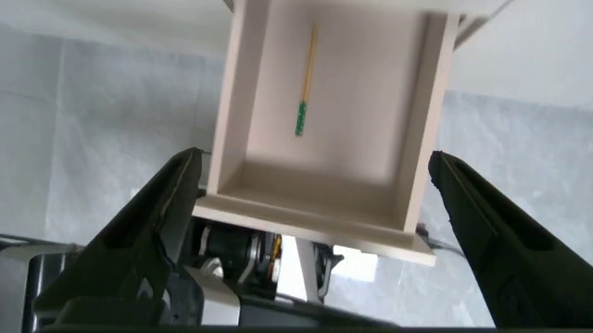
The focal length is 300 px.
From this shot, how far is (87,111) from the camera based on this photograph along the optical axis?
1.104 m

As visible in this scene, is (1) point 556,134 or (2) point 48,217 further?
(2) point 48,217

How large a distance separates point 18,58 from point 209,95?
1.979 ft

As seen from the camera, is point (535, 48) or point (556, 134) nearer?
point (535, 48)

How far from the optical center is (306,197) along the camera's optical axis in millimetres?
625

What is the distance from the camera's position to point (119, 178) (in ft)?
3.708

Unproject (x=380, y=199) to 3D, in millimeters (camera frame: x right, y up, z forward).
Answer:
(169, -65, 599)

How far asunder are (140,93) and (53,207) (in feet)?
2.044

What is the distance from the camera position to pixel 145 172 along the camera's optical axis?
1.102 m

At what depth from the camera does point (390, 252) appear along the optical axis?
42.7 cm

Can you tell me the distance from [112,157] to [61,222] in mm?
389

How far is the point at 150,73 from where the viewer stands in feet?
3.403

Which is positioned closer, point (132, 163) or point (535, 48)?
point (535, 48)

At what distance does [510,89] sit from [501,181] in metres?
0.325

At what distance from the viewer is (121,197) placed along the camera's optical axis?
114.1cm

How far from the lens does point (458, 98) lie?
0.873 m

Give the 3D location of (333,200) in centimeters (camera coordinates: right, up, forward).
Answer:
(7.8, -6.9, 61.9)
